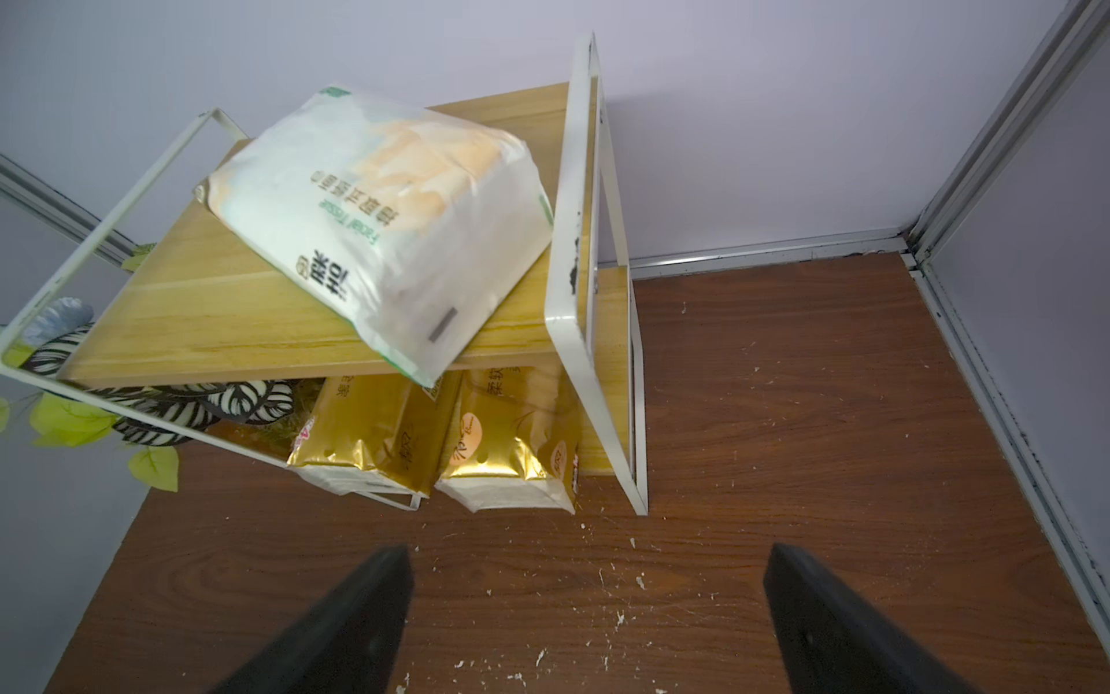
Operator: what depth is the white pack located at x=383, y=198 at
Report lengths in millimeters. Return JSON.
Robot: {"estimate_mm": 124}
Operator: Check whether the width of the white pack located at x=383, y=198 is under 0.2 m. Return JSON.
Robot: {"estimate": true}
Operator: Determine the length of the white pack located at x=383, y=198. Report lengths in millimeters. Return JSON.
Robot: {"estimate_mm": 118}
